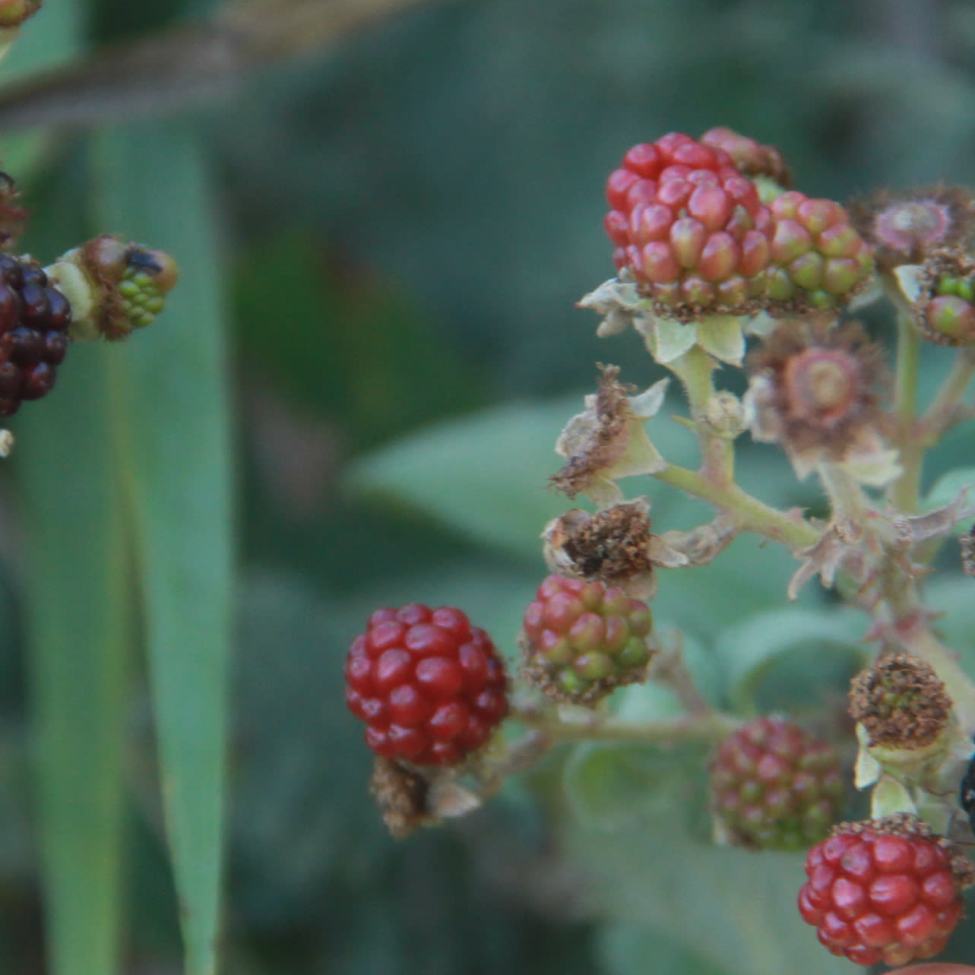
In this picture, how far from the camera is pixel (311,957), in millimetres?
=> Its depth is about 277 millimeters.
In this picture, how far from the camera is the unripe red berry at pixel (688,223), in millimetres?
=> Its depth is about 157 millimeters.
In this picture, how far from the camera is the green leaf at pixel (181,520), in millimetres?
=> Its depth is about 214 millimeters.
In this picture, how far from the camera is pixel (463,481), in millimetres?
=> Its depth is about 244 millimeters.
In this picture, how far from the camera is pixel (635,861), in millimetres?
=> Its depth is about 200 millimeters.
In this picture, how far from the camera is pixel (395,973), in millimetres?
=> Its depth is about 271 millimeters.
What distance is there between the unripe red berry at pixel (688,223) and the green leaf at pixel (181,520), in millimetres?
=> Close to 72 millimeters.
